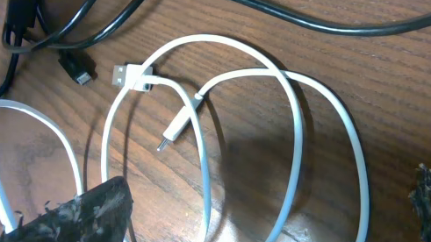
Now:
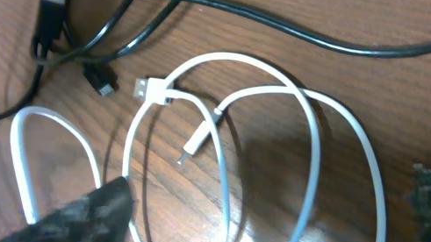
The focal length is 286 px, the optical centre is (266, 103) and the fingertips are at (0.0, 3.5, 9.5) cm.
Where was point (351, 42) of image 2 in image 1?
[333, 21]
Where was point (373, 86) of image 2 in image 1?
[356, 65]
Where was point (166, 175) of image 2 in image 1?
[147, 164]
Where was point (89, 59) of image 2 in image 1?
[63, 46]
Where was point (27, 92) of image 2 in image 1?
[2, 83]
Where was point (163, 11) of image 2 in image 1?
out of view
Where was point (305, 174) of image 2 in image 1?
[288, 159]
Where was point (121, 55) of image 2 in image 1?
[98, 41]
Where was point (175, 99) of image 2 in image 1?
[155, 85]
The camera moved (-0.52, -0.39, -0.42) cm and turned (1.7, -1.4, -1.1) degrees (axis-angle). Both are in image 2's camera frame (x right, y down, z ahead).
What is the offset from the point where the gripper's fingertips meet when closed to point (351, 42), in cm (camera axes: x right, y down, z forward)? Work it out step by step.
Same point in image 1: (333, 21)
Lens distortion: small
Corrected for the turn = (333, 21) rotated by (-1.7, 1.4, 1.1) degrees = (341, 31)
Disparity in y = 31 - 42 = -11 px
Pixels from centre = 31 - 103 = -72 px
Depth = (focal length * move down - pixels from centre * move ahead) / disparity = (286 * (-0.39) - (-72) * (-0.42)) / (-11) = (-111.54 - 30.24) / (-11) = -141.78 / (-11) = 12.9 cm
Right of the camera = (x - centre x) * depth / focal length = (351 - 266) * 12.9 / 286 = 3.8 cm
Down from the camera = (y - centre y) * depth / focal length = (42 - 103) * 12.9 / 286 = -2.8 cm
From the fingertips = (right, down, depth) - fingertips = (3.8, -2.8, 12.9) - (0.0, 3.5, 9.5) = (3.8, -6.3, 3.4) cm
Would closing now pinch that exact spot? no
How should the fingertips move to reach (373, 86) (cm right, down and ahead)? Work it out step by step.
Same point in image 1: (356, 65)
Lens distortion: small
Corrected for the turn = (356, 65) rotated by (-1.7, 1.4, 1.1) degrees = (364, 75)
Disparity in y = 75 - 86 = -11 px
Pixels from centre = 75 - 103 = -28 px
Depth = (focal length * move down - pixels from centre * move ahead) / disparity = (286 * (-0.39) - (-28) * (-0.42)) / (-11) = (-111.54 - 11.76) / (-11) = -123.3 / (-11) = 11.2 cm
Right of the camera = (x - centre x) * depth / focal length = (373 - 266) * 11.2 / 286 = 4.2 cm
Down from the camera = (y - centre y) * depth / focal length = (86 - 103) * 11.2 / 286 = -0.7 cm
From the fingertips = (right, down, depth) - fingertips = (4.2, -0.7, 11.2) - (0.0, 3.5, 9.5) = (4.2, -4.2, 1.7) cm
Would closing now pinch that exact spot? no
